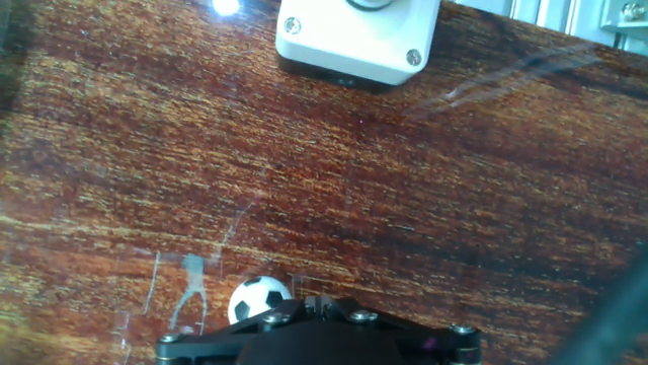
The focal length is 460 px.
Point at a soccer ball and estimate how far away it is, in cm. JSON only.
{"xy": [259, 294], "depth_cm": 24.2}
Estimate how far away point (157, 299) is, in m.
0.266
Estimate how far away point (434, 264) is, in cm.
28.9
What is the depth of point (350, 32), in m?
0.210
